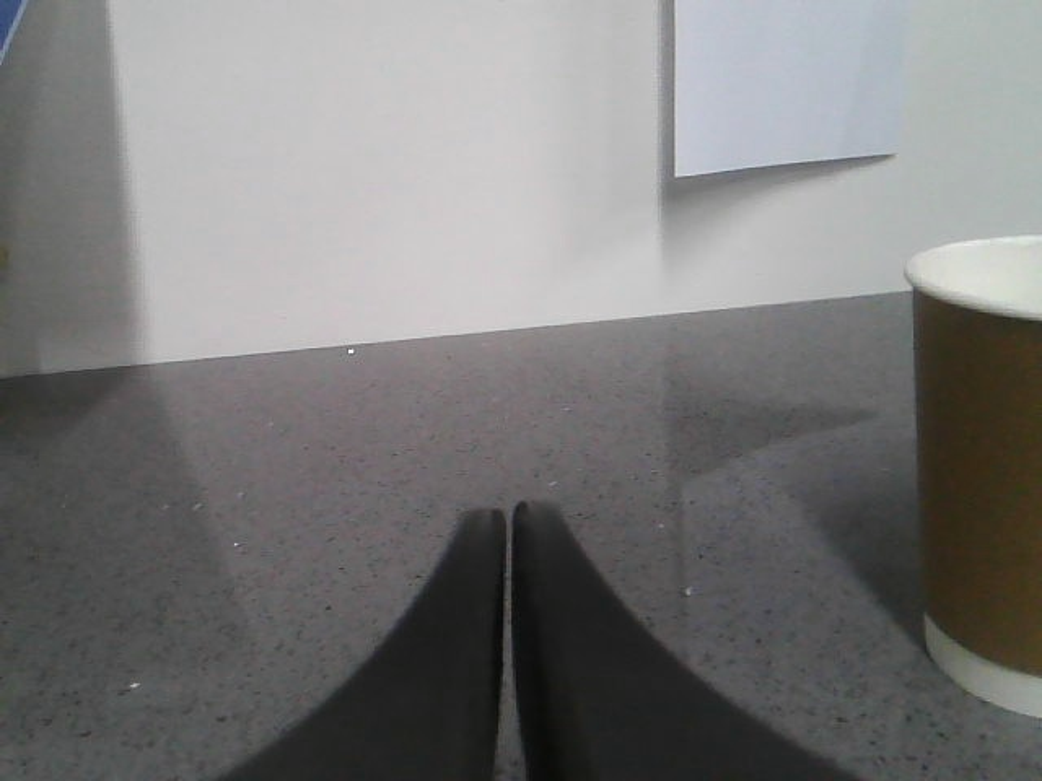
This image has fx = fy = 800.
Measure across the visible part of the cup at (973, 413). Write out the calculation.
True size ≈ 14.6 cm
Opposite edges: (973, 241), (973, 695)
Size in pixels = 695 − 241 = 454 px
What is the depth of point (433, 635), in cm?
8.1
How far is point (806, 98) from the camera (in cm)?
59.8
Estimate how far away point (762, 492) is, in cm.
37.8
